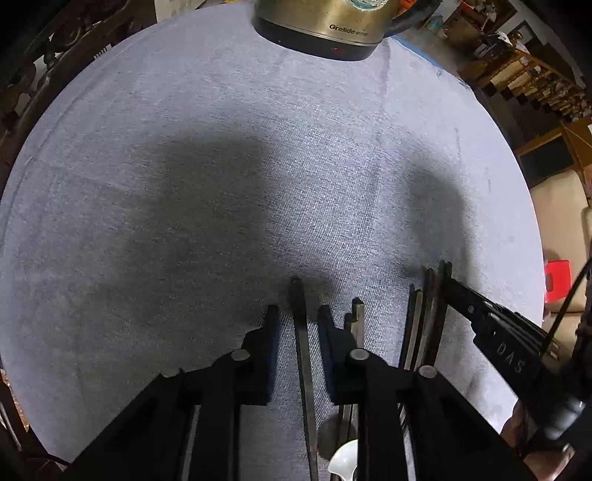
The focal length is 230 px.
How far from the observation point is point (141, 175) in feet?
0.318

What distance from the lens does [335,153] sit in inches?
4.99

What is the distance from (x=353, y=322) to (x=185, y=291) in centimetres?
8.8

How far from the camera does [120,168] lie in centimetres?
9.3

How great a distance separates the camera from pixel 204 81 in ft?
0.365

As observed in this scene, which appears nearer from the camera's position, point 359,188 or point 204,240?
point 204,240

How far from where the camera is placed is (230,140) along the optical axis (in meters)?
0.112

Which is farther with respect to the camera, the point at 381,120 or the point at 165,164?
the point at 381,120

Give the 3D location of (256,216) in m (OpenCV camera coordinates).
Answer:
(-0.019, -0.019, 0.111)

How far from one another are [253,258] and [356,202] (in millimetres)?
67

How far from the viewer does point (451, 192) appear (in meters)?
0.154

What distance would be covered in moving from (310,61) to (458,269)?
0.676 feet

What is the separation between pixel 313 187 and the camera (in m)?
0.120

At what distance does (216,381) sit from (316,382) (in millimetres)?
69

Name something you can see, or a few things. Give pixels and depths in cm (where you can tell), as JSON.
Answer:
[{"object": "brass kettle", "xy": [326, 22]}, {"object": "grey-clothed bench", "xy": [221, 166], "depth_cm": 10.9}]

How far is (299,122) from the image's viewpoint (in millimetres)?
124

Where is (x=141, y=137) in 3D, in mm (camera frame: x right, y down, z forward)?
(-91, -69, 98)

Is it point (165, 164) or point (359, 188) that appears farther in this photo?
point (359, 188)
